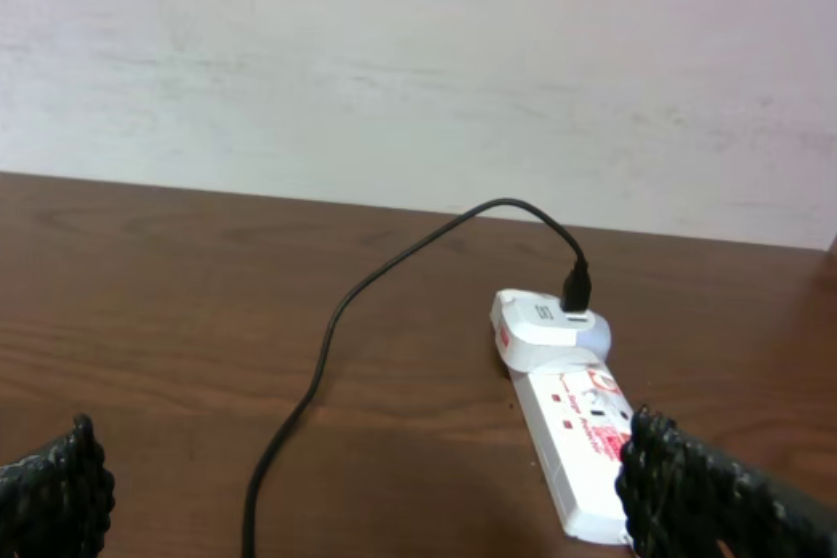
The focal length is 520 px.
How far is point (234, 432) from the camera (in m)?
0.310
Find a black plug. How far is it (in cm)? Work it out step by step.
Pixel: (576, 283)
Edges: (573, 311), (581, 260)
Size in pixels = sqrt((581 - 573)**2 + (311 - 260)**2) = 52 px
Physical size ~ 3.5 cm
Depth = focal length * physical size / size in pixels = 520 * 3.5 / 52 = 35.0 cm
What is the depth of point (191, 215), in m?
0.558
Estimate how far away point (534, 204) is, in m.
0.610
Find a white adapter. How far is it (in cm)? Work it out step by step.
Pixel: (550, 342)
Edges: (541, 295), (608, 542)
Size in pixels = sqrt((608 - 541)**2 + (542 - 295)**2) = 256 px
Physical size ~ 15.5 cm
Depth = focal length * physical size / size in pixels = 520 * 15.5 / 256 = 31.5 cm
